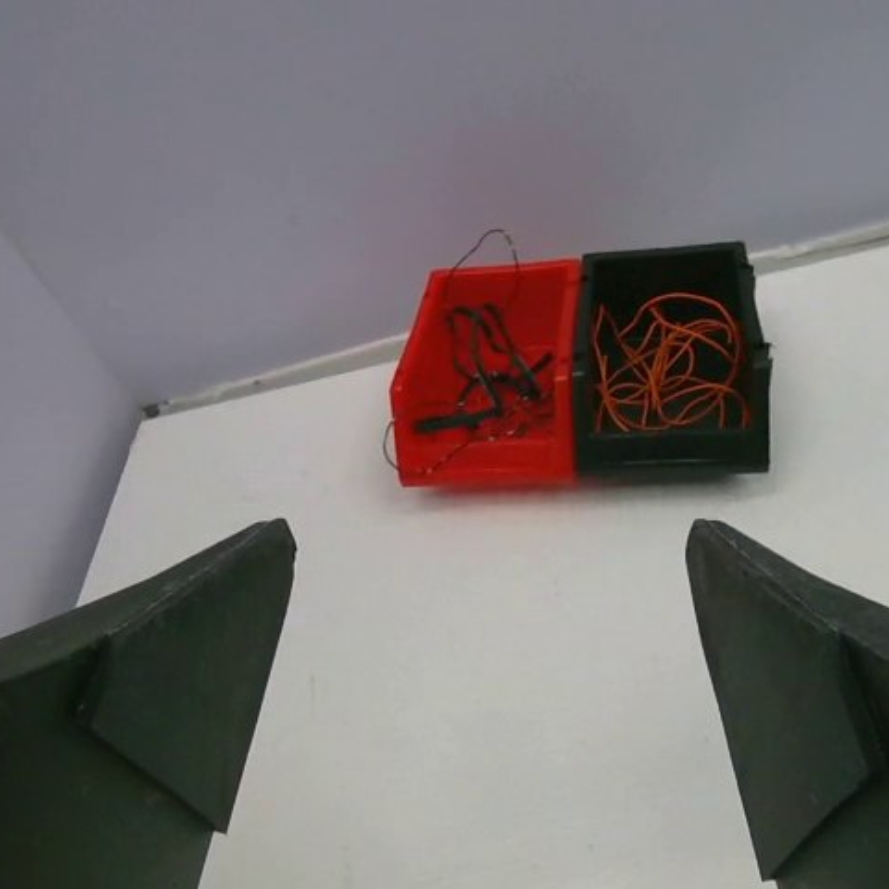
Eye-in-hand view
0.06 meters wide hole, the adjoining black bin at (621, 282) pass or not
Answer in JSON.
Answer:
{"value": false}
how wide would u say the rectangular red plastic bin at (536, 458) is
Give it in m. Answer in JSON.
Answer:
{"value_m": 0.119}
